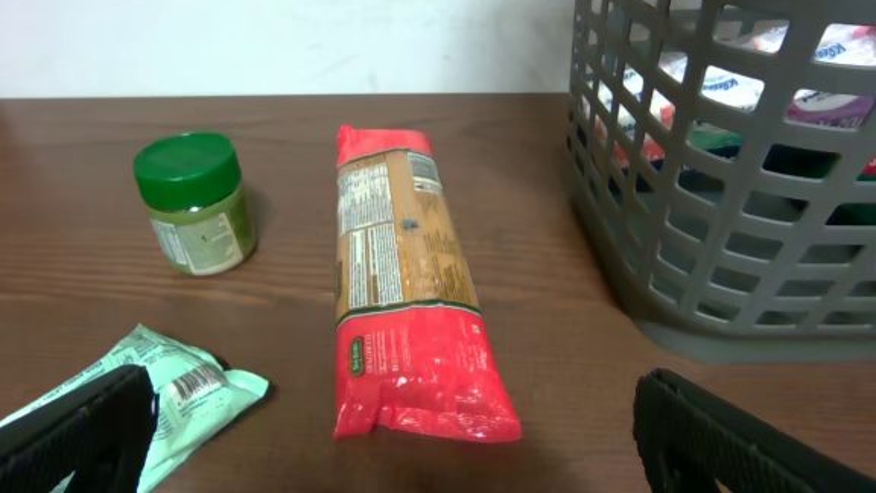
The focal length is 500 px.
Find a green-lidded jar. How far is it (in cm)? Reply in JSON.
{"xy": [184, 168], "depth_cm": 31.6}
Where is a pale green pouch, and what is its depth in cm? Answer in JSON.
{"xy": [204, 393], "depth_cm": 24.0}
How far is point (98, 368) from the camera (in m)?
0.231
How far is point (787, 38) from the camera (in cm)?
16.7
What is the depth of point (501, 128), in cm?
52.7
